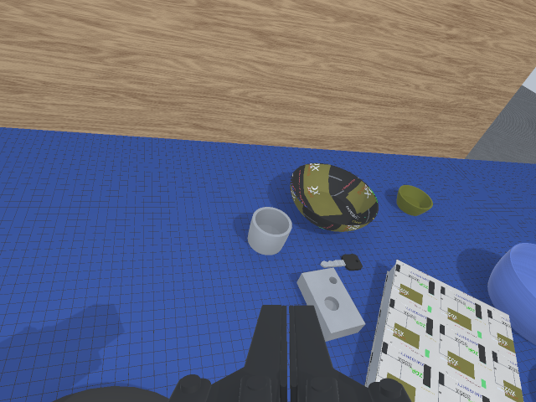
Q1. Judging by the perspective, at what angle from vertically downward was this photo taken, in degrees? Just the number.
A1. 50

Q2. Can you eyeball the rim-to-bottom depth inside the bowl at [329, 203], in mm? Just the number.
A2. 33

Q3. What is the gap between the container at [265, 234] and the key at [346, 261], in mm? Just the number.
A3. 49

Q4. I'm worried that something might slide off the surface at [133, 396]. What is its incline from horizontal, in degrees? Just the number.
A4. 15

